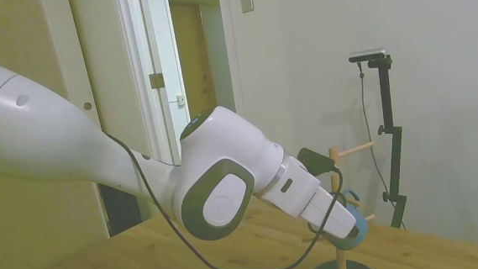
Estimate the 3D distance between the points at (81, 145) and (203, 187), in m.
0.148
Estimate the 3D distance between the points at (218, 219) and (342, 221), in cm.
17.0
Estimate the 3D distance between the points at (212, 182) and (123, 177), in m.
0.152
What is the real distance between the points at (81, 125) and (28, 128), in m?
0.057
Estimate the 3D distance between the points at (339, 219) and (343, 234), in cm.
2.2
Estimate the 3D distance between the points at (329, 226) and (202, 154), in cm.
19.8
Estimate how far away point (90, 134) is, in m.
0.397
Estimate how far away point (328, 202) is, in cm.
44.8
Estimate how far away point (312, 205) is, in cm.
45.0
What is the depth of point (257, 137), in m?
0.466
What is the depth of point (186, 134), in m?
0.443
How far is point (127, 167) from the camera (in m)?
0.479
